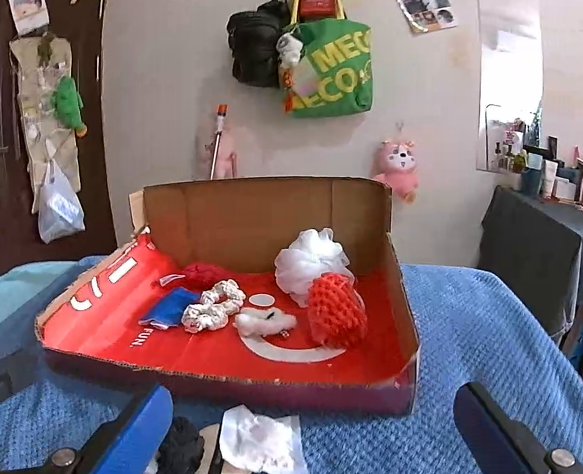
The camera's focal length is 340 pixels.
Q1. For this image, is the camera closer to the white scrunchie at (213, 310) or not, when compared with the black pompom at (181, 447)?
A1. No.

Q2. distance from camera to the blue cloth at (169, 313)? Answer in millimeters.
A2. 365 millimeters.

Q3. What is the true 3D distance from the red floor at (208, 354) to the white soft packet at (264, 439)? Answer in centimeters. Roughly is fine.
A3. 13 centimeters.

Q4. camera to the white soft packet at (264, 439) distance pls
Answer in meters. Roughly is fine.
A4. 0.20 meters.

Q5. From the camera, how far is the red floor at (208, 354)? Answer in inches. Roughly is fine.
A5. 12 inches.

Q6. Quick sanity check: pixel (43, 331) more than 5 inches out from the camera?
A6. Yes.

